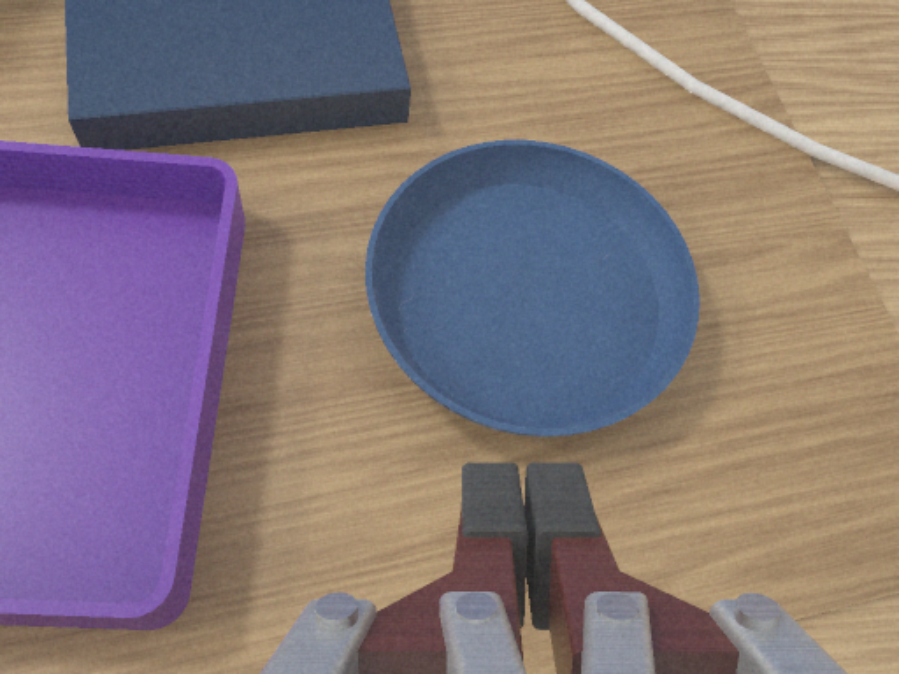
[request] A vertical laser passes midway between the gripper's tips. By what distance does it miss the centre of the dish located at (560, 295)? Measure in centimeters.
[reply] 7.8 cm
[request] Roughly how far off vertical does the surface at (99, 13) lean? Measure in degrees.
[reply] 90 degrees
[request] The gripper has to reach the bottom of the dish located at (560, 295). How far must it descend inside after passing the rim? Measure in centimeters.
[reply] 1.1 cm
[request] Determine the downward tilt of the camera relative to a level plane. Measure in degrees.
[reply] 63 degrees
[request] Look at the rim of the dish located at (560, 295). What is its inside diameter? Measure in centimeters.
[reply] 8.2 cm
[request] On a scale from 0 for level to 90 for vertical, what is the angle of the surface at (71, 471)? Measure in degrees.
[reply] 0 degrees
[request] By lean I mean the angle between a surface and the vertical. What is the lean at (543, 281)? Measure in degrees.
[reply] 90 degrees
